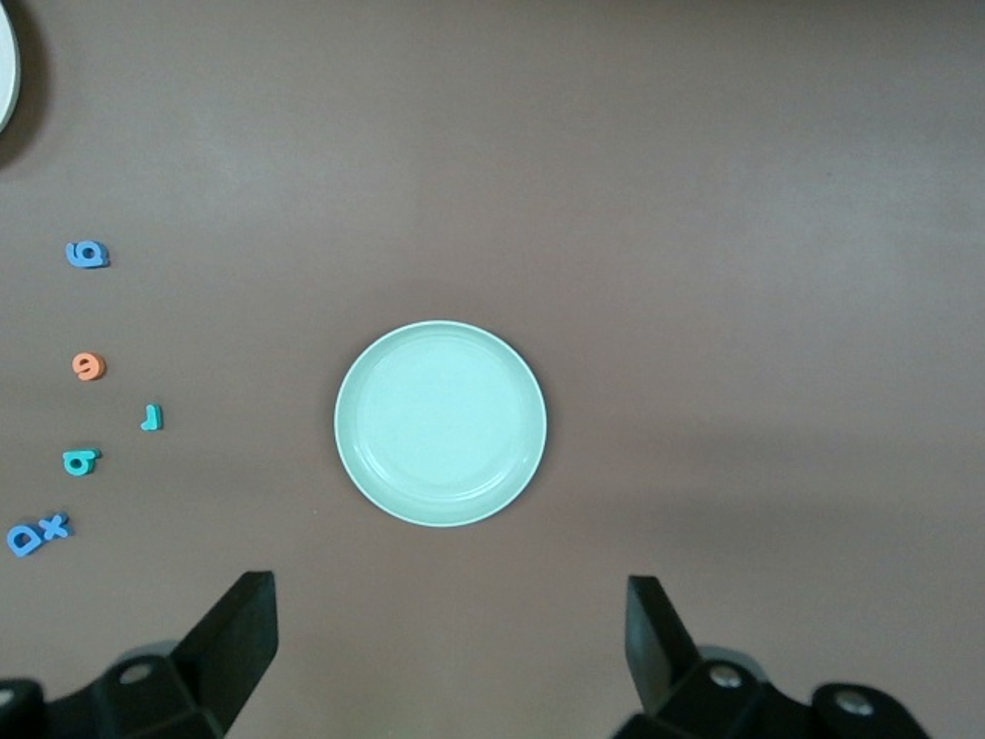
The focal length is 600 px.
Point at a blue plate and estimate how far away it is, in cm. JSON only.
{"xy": [439, 407], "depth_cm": 57.7}
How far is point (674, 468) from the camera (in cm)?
58.9
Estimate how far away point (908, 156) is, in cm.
54.2
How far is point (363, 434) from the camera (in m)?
0.58
